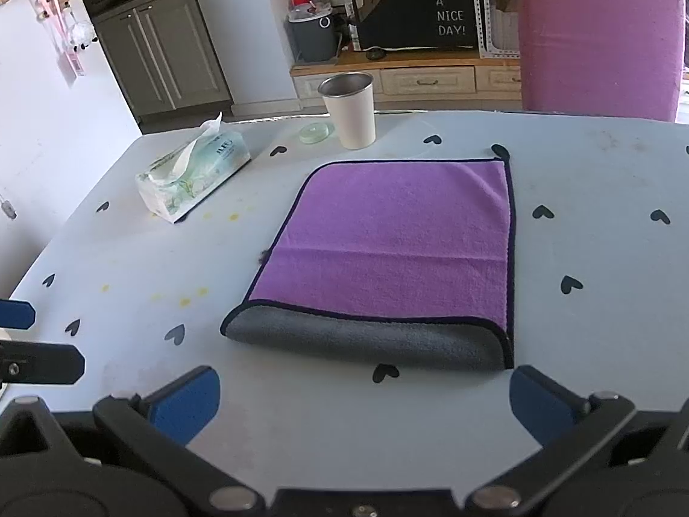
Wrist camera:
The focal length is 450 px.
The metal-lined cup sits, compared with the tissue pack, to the right in the photo.
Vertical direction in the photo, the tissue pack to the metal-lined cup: up.
